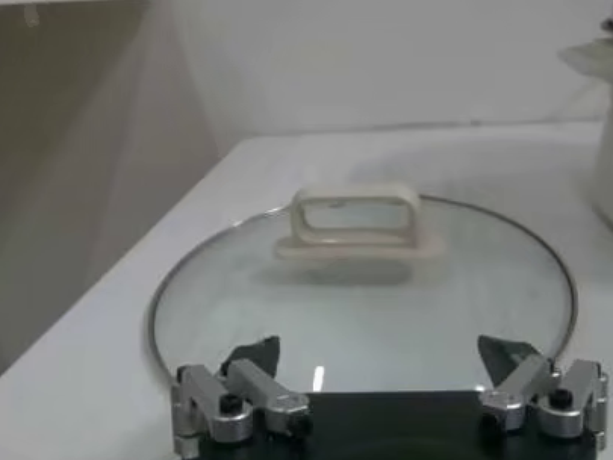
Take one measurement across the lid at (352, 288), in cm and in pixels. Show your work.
True size ~ 28.5 cm
Opposite edges: (159, 288), (574, 288)
Size in pixels = 574 - 159 = 415 px
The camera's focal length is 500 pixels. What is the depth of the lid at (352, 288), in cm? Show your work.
Distance = focal length * true size / size in pixels = 500 * 28.5 / 415 = 34.3 cm
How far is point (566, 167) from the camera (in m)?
0.517
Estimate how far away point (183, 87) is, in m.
0.693
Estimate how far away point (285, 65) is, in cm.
66.9
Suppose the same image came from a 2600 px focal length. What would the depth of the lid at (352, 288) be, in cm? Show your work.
Distance = focal length * true size / size in pixels = 2600 * 28.5 / 415 = 178.6 cm
